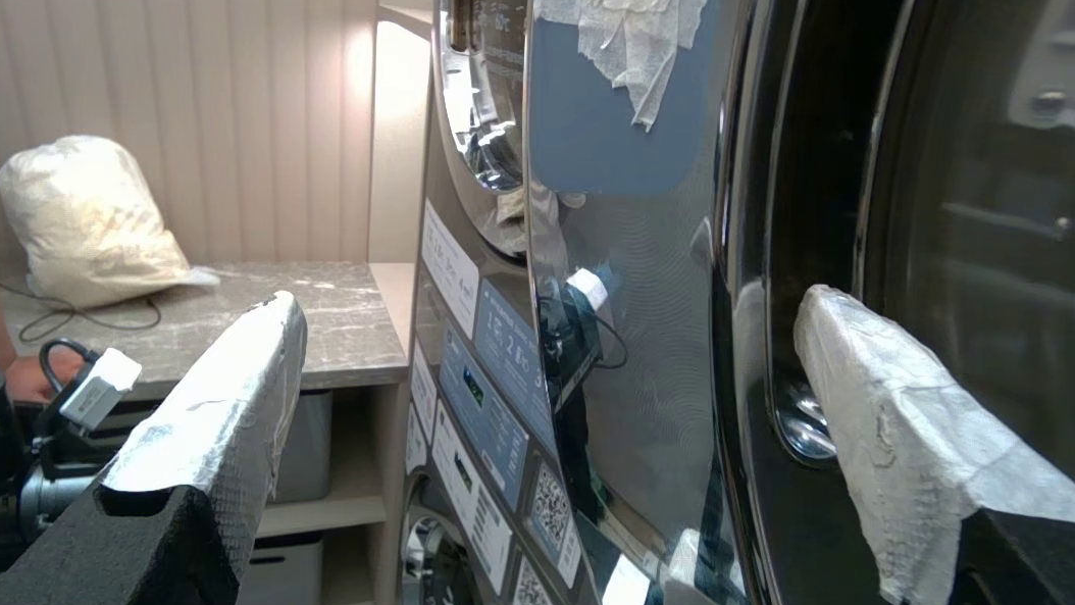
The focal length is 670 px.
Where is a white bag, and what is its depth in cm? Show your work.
Position in the image: (103, 249)
Endpoints: (74, 136), (129, 298)
Size in pixels = sqrt((129 - 74)^2 + (298 - 136)^2) = 171 px
Physical size: about 33.6 cm
Depth = focal length * physical size / size in pixels = 670 * 33.6 / 171 = 131.6 cm
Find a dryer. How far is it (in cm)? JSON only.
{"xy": [498, 596], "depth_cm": 79.5}
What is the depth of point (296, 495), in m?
1.470
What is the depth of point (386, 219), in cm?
168.4
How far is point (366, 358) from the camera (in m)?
1.269
